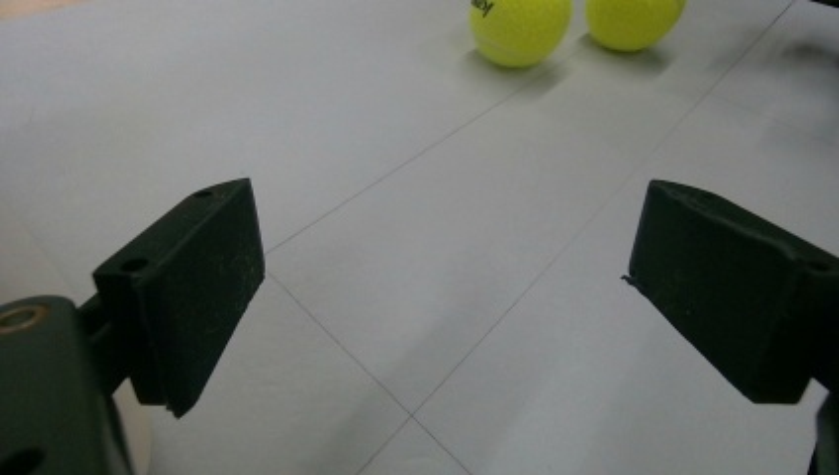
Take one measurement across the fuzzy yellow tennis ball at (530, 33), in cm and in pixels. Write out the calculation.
Actual size ≈ 5.8 cm
Edges: (473, 33), (564, 33)
Apparent size = 564 - 473 = 91 px
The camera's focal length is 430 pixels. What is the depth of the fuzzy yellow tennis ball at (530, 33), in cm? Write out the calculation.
Depth = focal length · actual size / apparent size = 430 · 5.8 / 91 = 27.4 cm
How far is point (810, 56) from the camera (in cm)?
34.9
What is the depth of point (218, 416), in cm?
14.1
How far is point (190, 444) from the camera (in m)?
0.14
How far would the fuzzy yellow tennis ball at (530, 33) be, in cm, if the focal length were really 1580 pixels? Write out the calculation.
Depth = focal length · actual size / apparent size = 1580 · 5.8 / 91 = 100.7 cm
